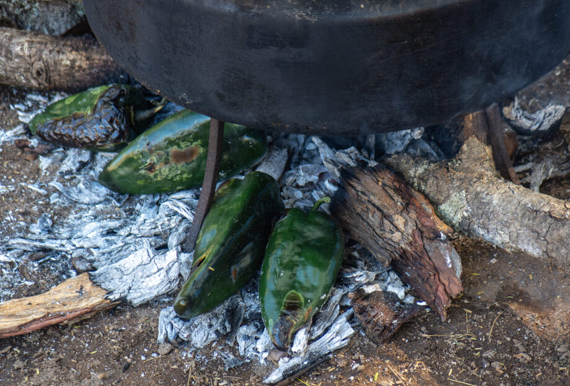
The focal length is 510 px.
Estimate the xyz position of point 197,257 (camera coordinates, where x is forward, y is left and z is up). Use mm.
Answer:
(2147, 370, -270)

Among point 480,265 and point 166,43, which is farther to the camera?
point 480,265

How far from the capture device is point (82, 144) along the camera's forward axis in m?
2.73

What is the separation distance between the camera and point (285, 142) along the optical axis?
8.97 ft

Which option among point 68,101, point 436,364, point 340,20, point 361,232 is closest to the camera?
point 340,20

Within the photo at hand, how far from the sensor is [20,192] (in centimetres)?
264

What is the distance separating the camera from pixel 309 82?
4.70 feet

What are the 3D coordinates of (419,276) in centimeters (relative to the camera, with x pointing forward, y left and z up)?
(206, -55, -34)

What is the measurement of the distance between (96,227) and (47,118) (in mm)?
775

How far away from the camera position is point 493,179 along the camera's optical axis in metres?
2.23

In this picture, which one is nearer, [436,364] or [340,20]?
[340,20]

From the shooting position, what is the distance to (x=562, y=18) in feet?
4.99

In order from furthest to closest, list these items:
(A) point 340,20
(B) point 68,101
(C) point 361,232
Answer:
(B) point 68,101 > (C) point 361,232 > (A) point 340,20

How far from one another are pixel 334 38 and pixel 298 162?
1334mm

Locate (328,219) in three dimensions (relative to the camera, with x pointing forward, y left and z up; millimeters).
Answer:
(2172, -185, -114)

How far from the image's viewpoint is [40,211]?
2.56m

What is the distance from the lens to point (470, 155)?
2.37 meters

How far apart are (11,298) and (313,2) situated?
1.78m

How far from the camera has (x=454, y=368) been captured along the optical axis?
1869 mm

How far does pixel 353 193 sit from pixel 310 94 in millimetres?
877

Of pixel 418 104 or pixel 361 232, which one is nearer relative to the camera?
pixel 418 104

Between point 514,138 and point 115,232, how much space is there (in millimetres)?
2101

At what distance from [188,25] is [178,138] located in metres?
1.06
